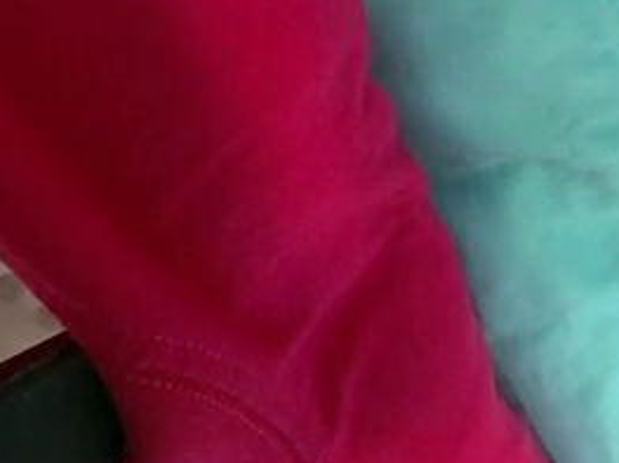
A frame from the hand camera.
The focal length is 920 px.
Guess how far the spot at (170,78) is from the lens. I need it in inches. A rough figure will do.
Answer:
5 inches
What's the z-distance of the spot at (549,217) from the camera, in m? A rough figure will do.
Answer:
0.20 metres
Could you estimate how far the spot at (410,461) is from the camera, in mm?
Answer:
191 millimetres
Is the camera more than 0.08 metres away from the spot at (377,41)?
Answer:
Yes
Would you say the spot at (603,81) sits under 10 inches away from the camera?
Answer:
Yes
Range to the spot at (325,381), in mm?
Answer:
170 millimetres
